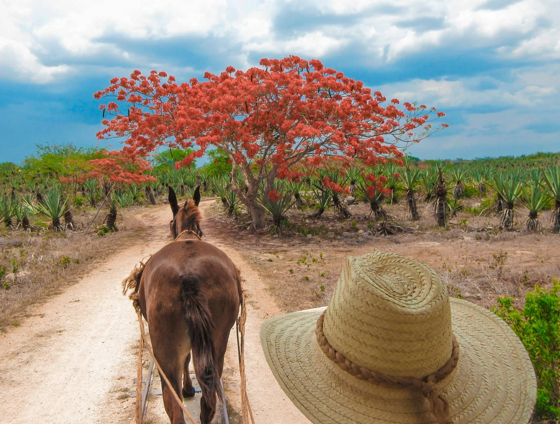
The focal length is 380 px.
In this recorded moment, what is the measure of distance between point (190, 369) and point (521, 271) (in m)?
5.70

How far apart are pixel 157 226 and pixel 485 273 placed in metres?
12.7

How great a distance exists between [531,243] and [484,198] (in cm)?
866

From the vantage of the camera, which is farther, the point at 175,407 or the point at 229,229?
the point at 229,229

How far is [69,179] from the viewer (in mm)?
22953

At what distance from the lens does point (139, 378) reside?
9.24 ft

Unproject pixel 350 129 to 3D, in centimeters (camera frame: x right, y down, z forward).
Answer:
(231, -269, 1262)

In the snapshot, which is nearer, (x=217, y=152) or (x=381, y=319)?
(x=381, y=319)

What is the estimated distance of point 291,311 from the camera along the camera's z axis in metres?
6.01

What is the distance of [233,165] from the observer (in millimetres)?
14625

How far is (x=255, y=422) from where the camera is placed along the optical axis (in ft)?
11.5

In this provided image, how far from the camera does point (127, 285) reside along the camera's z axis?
3.94 metres

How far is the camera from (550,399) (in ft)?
10.1

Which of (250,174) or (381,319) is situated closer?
(381,319)

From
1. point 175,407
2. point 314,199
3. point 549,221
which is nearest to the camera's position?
point 175,407

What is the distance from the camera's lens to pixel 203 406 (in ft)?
8.86

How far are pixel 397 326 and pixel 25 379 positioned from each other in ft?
15.1

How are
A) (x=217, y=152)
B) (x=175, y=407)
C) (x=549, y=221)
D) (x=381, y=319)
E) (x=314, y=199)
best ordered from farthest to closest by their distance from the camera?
(x=217, y=152) → (x=314, y=199) → (x=549, y=221) → (x=175, y=407) → (x=381, y=319)

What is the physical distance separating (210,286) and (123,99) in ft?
45.8

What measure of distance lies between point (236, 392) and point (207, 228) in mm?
11844

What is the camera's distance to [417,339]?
1.43 meters

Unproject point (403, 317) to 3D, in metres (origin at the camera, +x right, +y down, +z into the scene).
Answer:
(0.45, 0.38, 1.40)

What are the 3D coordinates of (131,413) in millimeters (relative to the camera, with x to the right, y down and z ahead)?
(-1400, 1889, 3619)
